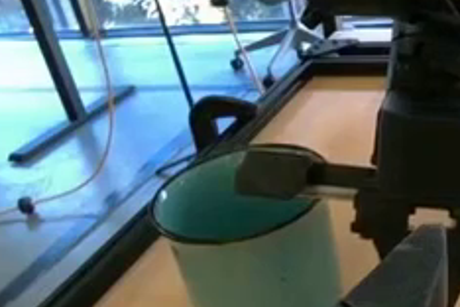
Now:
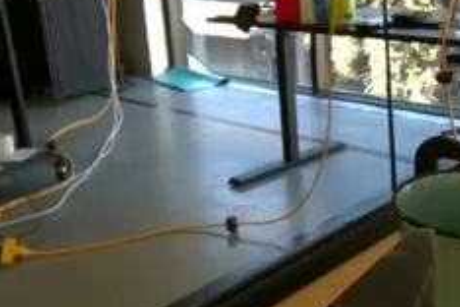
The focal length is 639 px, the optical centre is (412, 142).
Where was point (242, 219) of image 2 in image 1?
[38, 196]
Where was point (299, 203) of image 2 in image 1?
[100, 162]
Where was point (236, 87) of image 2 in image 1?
out of view
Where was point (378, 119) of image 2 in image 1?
[166, 50]
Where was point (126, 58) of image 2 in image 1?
out of view
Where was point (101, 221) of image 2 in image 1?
out of view
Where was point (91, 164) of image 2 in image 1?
out of view
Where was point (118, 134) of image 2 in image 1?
out of view
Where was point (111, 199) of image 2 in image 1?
out of view
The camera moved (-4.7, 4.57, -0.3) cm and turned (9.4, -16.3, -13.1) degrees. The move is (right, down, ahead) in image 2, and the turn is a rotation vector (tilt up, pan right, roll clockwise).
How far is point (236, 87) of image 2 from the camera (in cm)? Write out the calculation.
Match in image 1: out of view, so can't triangulate
Depth by eye ≈ 484.9 cm
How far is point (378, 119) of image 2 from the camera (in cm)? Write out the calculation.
Match in image 1: (166, 50)
Lens distortion: small
Corrected for the turn = (166, 50) rotated by (-9.4, 16.3, 13.1) degrees = (373, 128)
Disparity in y = 128 − 119 = 9 px, too small to triangulate
Depth by eye ≈ 406.6 cm
